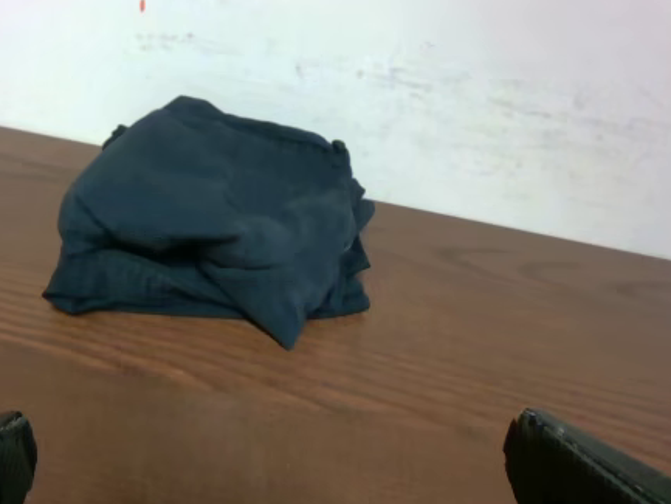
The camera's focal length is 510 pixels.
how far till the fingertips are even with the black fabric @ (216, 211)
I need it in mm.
255

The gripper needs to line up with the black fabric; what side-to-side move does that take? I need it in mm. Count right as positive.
-39

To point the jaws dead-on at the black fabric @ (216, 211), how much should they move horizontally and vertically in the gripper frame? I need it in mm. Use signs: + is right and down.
(-39, 51)

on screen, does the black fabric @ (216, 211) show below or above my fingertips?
above

